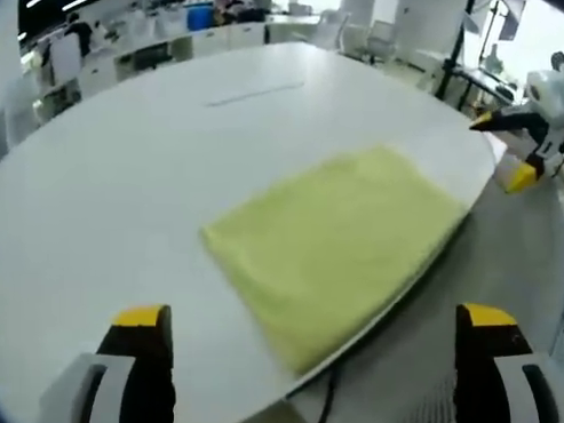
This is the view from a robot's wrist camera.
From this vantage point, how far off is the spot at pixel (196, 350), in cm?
21.2 cm

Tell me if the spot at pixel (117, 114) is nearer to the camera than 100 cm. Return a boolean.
true

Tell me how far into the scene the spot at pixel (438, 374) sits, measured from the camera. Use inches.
7.1 in

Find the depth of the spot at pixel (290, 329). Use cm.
22.9 cm

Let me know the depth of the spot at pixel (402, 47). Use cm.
372.6 cm

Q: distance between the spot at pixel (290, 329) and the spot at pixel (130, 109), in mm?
720 mm

